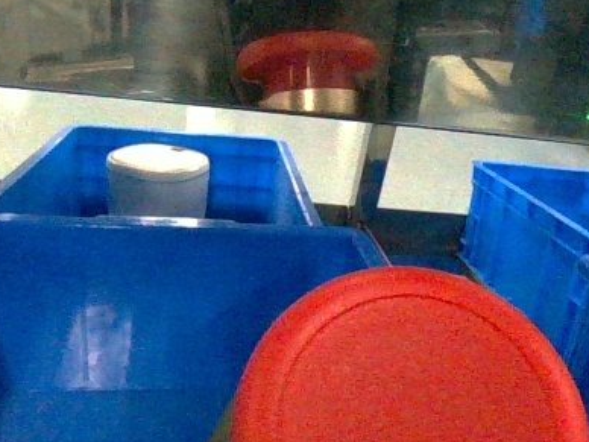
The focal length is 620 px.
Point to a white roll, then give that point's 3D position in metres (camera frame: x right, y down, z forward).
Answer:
(157,179), at (-0.186, -0.055, 0.835)

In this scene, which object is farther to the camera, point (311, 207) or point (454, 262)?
point (454, 262)

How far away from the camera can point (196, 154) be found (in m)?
0.914

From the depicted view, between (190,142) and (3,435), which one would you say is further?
(190,142)

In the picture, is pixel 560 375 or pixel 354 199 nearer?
pixel 560 375

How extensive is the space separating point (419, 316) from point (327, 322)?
1.0cm

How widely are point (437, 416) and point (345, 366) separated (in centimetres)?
1.1

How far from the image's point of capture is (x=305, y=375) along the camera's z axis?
66mm

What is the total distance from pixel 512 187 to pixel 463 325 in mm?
855

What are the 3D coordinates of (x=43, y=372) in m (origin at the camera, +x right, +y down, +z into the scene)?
(-0.231, 0.140, 0.560)

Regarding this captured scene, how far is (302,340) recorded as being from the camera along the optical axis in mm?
67

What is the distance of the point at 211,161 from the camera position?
96.3cm

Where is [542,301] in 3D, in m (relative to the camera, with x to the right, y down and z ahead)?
(0.321, 0.105, 0.780)

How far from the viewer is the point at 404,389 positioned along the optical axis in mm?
64

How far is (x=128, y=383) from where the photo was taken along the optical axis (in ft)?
1.899

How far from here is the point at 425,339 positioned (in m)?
0.066

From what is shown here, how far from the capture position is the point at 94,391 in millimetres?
573
